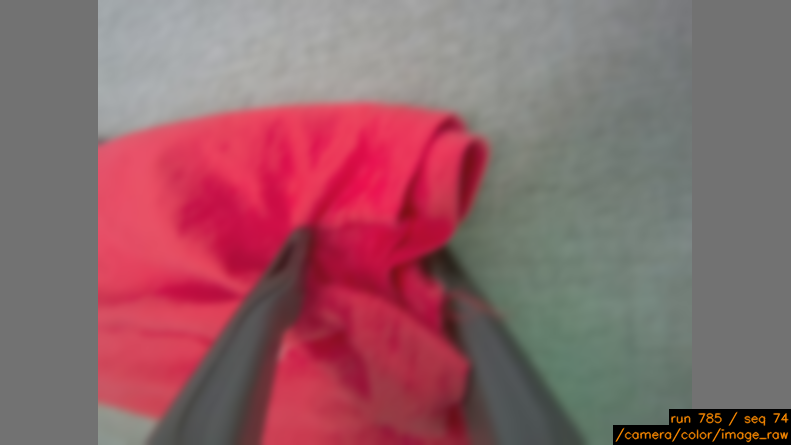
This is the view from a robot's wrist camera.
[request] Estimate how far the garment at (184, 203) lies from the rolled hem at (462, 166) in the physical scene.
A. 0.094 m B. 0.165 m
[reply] A. 0.094 m
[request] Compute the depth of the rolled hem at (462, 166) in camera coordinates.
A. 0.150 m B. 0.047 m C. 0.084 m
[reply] C. 0.084 m
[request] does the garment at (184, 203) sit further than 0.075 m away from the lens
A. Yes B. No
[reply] A. Yes
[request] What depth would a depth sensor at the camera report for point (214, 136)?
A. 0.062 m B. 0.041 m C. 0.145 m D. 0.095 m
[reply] D. 0.095 m
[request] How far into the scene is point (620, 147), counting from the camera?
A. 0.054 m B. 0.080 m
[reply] B. 0.080 m
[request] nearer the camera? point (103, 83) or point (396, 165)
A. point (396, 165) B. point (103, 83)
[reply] A. point (396, 165)
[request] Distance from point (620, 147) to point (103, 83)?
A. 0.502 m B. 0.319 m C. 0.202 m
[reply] C. 0.202 m
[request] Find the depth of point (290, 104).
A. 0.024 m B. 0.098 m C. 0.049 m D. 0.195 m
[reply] B. 0.098 m
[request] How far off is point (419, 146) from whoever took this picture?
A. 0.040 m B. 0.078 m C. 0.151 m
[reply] B. 0.078 m
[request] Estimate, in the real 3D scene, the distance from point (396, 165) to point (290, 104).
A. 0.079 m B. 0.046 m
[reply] B. 0.046 m
